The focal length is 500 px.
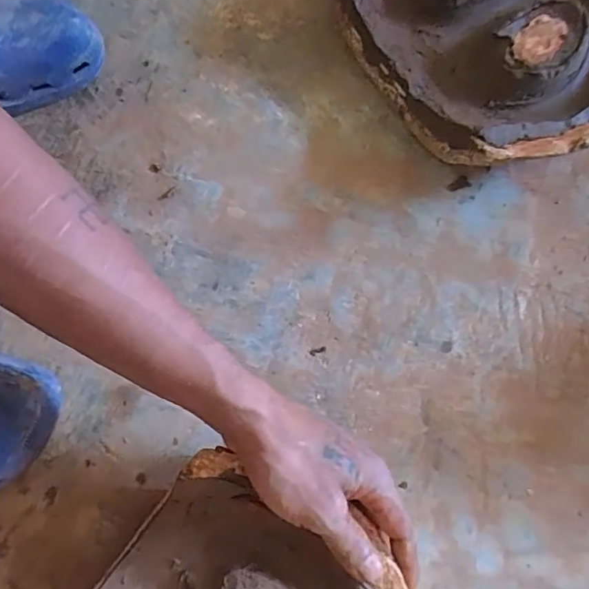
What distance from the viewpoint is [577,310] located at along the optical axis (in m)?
0.42

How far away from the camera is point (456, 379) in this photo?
0.41 m

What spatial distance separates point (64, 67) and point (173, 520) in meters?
0.37

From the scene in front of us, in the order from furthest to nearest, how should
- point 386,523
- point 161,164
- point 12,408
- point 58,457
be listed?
point 161,164
point 58,457
point 12,408
point 386,523

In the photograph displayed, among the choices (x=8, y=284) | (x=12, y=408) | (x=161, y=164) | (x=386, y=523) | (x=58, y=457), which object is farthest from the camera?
(x=161, y=164)

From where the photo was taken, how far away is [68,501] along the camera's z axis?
0.39 metres

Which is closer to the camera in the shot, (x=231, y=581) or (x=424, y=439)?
(x=231, y=581)

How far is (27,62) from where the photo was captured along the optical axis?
422 millimetres

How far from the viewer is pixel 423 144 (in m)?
0.44

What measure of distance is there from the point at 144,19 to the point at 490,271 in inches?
16.00

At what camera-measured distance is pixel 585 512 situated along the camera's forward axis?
1.259 feet

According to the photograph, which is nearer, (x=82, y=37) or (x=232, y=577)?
(x=232, y=577)

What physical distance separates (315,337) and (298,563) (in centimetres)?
16.3

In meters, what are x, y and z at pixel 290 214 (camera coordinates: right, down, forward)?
(-0.003, -0.071, 0.441)

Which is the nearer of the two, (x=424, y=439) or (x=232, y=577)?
(x=232, y=577)

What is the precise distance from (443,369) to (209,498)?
204 millimetres

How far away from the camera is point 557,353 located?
0.41 meters

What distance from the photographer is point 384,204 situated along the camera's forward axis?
0.44m

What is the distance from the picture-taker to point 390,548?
0.33 m

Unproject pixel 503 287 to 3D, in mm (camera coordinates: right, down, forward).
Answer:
(176, -6, 424)

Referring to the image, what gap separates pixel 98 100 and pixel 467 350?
39.9 centimetres

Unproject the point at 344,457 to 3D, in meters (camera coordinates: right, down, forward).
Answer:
(0.030, 0.098, 0.309)

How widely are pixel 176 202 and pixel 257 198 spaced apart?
0.07m
